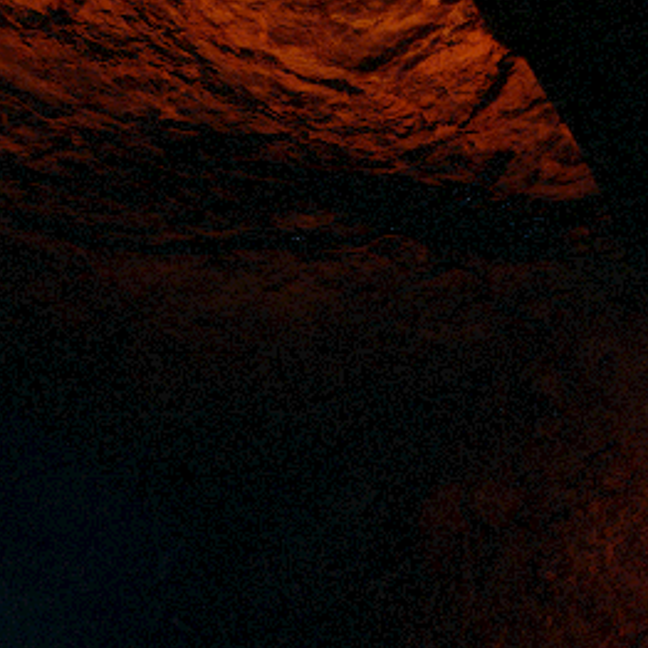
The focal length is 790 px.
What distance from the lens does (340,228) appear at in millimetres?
3472

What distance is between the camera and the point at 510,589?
3307mm

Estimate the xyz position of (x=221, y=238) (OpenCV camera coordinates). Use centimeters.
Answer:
(-41, -39, 363)

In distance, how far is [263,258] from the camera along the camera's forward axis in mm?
3729

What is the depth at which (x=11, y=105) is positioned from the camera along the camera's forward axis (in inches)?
115

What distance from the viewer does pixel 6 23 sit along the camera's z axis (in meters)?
2.62

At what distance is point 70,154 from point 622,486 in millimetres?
2529

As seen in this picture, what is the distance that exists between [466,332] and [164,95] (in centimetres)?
200

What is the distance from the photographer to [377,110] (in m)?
2.54

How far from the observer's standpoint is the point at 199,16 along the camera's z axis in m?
2.36

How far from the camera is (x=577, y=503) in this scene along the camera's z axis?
333 centimetres

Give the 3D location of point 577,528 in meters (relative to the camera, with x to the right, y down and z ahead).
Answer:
(1.08, 0.85, 3.24)

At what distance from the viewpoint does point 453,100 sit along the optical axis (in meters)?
2.52

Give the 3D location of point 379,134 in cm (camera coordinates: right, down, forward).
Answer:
(21, -64, 263)
